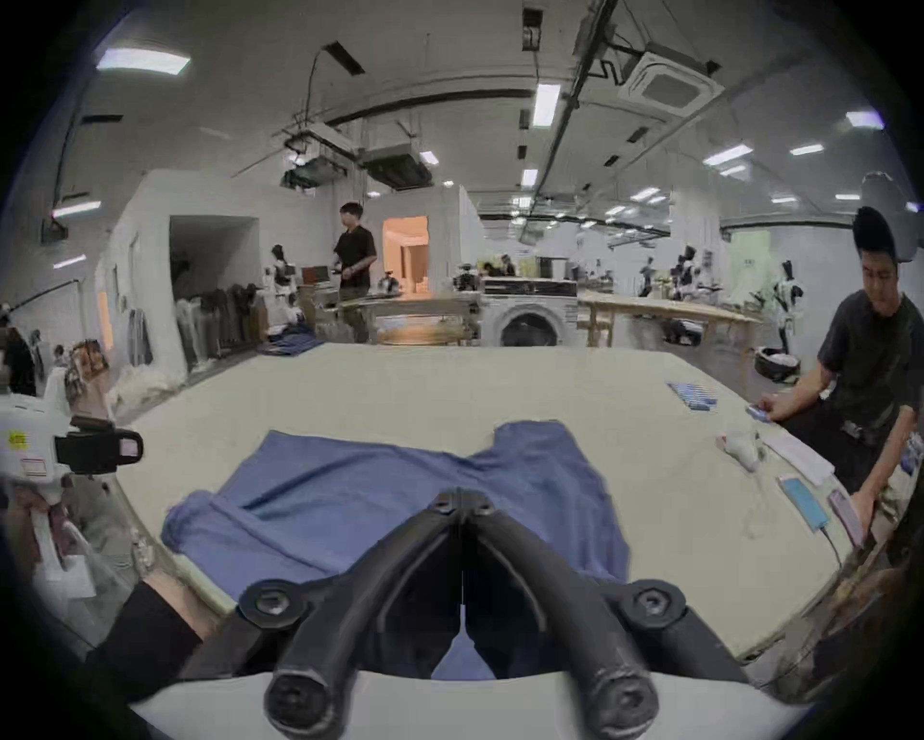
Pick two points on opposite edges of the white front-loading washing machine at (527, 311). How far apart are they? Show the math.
Actual size ≈ 58.5 cm
Opposite edges: (480, 311), (577, 311)
Size in the image = 577 − 480 = 97 px
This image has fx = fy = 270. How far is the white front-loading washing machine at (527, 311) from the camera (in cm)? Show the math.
Depth = focal length × actual size ÷ size in the image = 270 × 58.5 ÷ 97 = 162.8 cm
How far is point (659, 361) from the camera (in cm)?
94.2
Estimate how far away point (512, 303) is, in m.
1.563
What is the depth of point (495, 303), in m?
1.580
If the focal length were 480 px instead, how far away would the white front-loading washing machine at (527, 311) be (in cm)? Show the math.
Depth = focal length × actual size ÷ size in the image = 480 × 58.5 ÷ 97 = 289.5 cm
